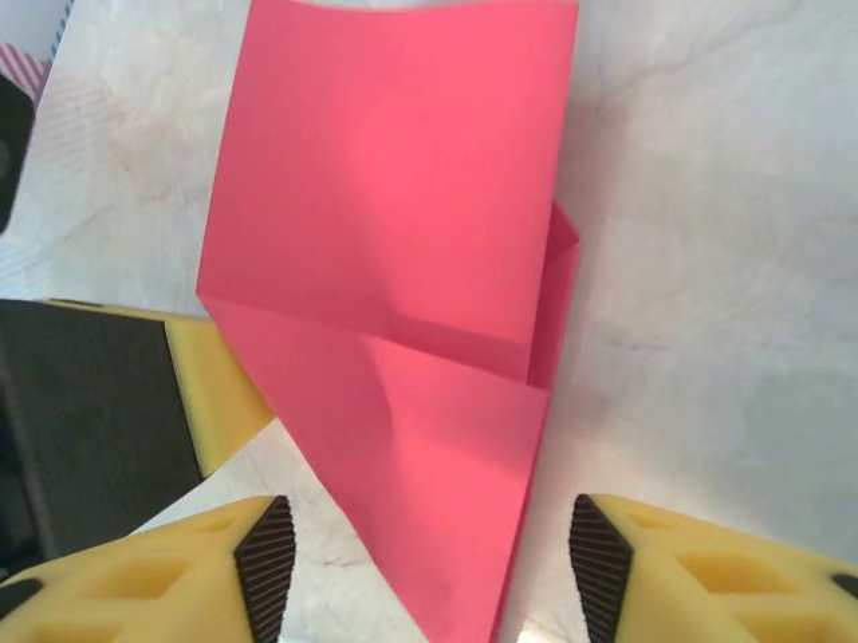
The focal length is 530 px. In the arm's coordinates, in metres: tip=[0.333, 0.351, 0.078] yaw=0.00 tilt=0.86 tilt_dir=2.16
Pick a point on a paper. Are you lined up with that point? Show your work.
Paper: at (392, 251)
Spot straight below the gripper: (560, 491)
Error right in the picture ≈ -0.030 m
Error up in the picture ≈ 0.065 m
Picture right, in the arm's axes = (cos(yaw), sin(yaw)) = (cos(0.00), sin(0.00)) = (1.000, 0.000)
Picture up, in the arm's axes = (-sin(yaw), cos(yaw)) = (0.000, 1.000)
Move = error right · picture right + error up · picture up = -0.030 · (1.000, 0.000) + 0.065 · (0.000, 1.000) = (-0.030, 0.065) m
Goal = tip + move = (0.333, 0.351) + (-0.030, 0.065) = (0.303, 0.416) m
Length of the move = √((-0.030)² + 0.065²) = 0.072 m
Lined up (within 0.02 m)? 0.072 ≥ 0.02, so no
